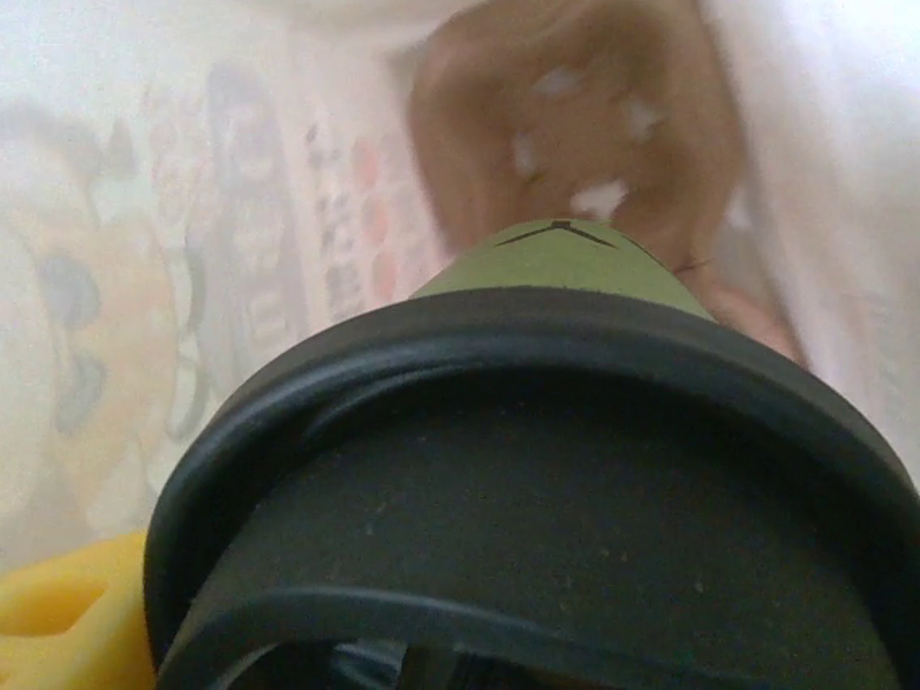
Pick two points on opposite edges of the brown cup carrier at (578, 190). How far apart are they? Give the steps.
Actual size ≈ 13.2 cm
Edge pixels: (443, 225), (745, 148)
Size in the image = sqrt((745 - 443)^2 + (225 - 148)^2) = 312 px
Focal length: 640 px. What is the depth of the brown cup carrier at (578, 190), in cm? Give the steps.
Depth = focal length * actual size / size in the image = 640 * 13.2 / 312 = 27.1 cm
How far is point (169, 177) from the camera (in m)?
0.287
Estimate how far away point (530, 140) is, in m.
0.273
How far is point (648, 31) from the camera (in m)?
0.262
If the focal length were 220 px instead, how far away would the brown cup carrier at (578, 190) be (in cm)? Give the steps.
Depth = focal length * actual size / size in the image = 220 * 13.2 / 312 = 9.3 cm
